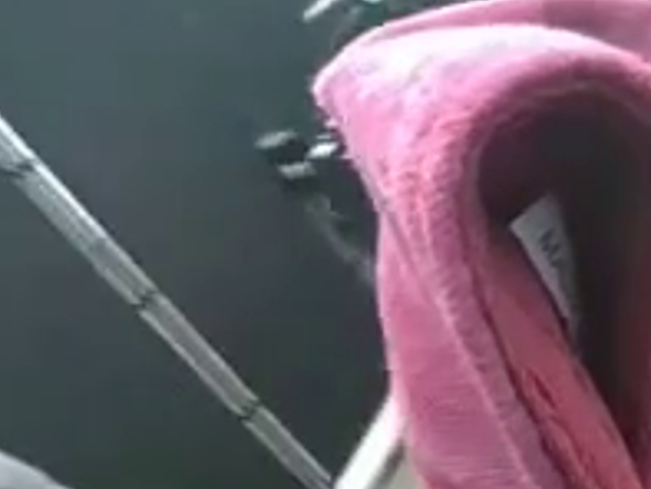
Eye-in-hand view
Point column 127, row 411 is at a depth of 2.330 m.
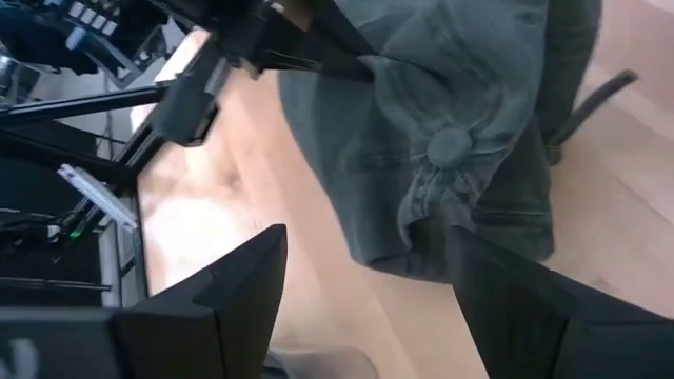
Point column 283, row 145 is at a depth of 0.415 m.
